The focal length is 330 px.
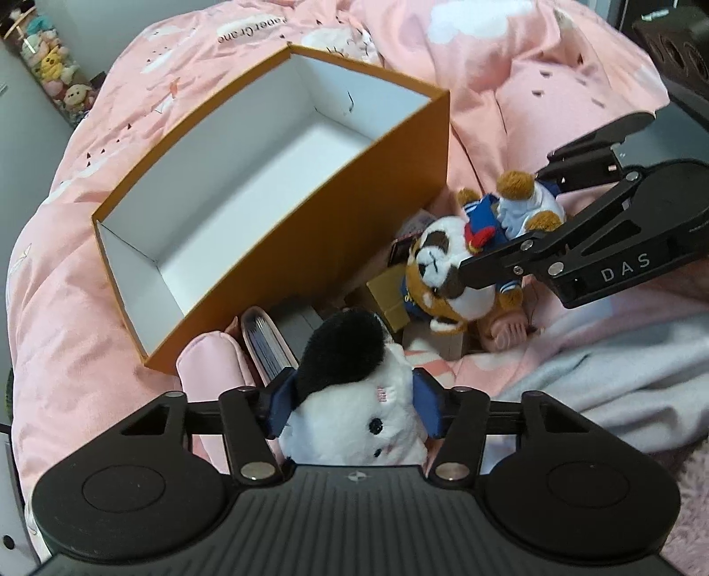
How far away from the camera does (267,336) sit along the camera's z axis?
21.5cm

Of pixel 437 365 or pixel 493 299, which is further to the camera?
pixel 437 365

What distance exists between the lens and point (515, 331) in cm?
21.3

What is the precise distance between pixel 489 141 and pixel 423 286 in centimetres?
20.5

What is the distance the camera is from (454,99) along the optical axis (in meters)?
0.320

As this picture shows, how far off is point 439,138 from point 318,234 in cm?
13.7

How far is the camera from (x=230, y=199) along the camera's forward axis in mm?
374

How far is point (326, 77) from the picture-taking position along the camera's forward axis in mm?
305

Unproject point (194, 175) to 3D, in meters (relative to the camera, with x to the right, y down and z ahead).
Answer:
(-0.189, -0.140, 0.334)

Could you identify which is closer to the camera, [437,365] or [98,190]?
[437,365]

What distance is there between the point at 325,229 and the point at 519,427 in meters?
0.186

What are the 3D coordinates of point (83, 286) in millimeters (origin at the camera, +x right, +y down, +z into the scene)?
(-265, -10, 240)

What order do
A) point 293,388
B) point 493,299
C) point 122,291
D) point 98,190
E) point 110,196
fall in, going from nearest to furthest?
point 293,388, point 493,299, point 122,291, point 110,196, point 98,190

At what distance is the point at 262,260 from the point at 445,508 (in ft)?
0.602

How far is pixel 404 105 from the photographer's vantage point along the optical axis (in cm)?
26.1

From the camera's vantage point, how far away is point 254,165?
38.5 centimetres

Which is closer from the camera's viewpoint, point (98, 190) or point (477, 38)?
point (477, 38)

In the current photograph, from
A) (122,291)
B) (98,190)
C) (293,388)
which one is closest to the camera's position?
(293,388)

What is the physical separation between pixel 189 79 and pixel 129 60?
20.44 inches

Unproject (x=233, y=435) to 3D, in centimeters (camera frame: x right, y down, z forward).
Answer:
(-3.1, 3.4, 7.2)

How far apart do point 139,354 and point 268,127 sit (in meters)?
0.308

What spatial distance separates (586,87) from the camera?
221mm

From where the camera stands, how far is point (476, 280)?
168 mm
